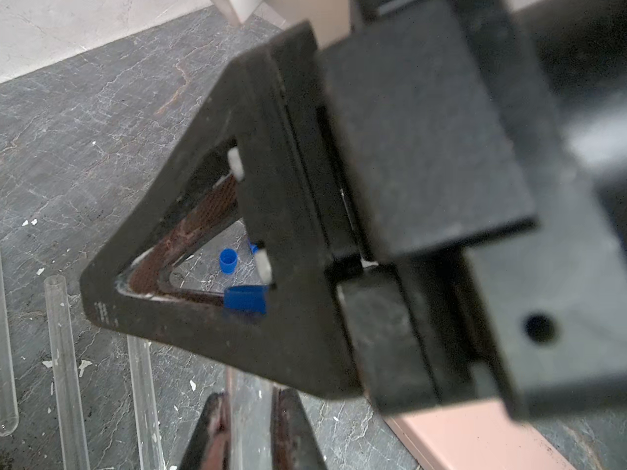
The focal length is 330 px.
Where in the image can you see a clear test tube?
(248, 457)

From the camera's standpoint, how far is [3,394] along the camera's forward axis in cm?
19.2

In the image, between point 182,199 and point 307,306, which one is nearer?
point 307,306

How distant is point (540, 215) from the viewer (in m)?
0.05

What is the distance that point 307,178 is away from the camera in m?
0.06

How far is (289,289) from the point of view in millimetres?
64

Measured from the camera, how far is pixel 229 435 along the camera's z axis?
0.08 m

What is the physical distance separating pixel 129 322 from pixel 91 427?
0.594ft

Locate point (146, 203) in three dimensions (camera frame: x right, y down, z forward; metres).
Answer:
(-0.046, -0.008, 0.085)

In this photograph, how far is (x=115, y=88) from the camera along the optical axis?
38.5cm

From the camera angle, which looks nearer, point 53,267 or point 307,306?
point 307,306

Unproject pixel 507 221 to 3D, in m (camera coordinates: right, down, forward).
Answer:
(0.024, -0.002, 0.047)

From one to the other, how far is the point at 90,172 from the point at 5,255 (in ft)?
0.35

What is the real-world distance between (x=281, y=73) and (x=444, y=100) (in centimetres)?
3.3

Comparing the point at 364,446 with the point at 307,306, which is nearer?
the point at 307,306

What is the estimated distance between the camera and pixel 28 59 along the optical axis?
1.206ft

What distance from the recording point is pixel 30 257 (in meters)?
0.24

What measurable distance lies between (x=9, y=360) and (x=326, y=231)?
0.27m
